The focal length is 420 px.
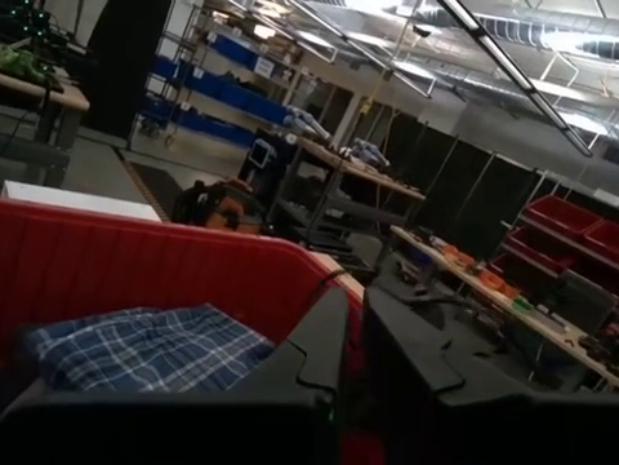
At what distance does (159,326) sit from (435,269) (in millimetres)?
3133

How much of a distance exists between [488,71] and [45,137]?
4.351 meters

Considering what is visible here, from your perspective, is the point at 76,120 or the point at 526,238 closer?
the point at 76,120

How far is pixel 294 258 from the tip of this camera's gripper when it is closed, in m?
0.565

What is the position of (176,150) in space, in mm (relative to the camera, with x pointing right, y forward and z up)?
(-1603, 5068, 984)

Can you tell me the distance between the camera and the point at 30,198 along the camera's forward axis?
2.662ft

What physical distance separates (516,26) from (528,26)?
99 mm

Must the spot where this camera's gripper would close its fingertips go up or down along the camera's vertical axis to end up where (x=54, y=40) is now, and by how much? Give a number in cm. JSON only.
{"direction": "up", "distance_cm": 117.9}

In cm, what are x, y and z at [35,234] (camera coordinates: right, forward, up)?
(-30.3, 46.6, -0.2)

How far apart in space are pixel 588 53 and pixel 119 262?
4053 millimetres

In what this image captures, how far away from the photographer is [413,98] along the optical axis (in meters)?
5.440

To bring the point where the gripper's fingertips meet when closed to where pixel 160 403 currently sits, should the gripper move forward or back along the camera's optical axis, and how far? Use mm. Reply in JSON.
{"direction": "back", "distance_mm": 74}

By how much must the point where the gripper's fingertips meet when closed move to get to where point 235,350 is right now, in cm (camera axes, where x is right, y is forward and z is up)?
(-10.2, 39.6, -12.3)

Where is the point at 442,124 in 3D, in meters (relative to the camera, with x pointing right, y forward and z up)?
(1.713, 5.309, 1.378)

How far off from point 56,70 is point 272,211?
1774 mm

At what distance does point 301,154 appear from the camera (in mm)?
3731

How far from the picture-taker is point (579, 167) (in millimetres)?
4498

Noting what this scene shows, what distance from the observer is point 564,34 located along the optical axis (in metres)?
3.293

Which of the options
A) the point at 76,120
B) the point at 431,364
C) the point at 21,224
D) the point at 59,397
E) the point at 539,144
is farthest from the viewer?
the point at 539,144

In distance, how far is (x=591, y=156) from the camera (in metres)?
4.470

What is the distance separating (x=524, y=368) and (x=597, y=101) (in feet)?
8.445

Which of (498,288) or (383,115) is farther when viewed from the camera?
(383,115)

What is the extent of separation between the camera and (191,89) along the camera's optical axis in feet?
16.185

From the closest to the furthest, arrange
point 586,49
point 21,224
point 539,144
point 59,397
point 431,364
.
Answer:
point 59,397 → point 431,364 → point 21,224 → point 586,49 → point 539,144

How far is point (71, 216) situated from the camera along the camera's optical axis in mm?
481

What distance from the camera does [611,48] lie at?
3151 mm
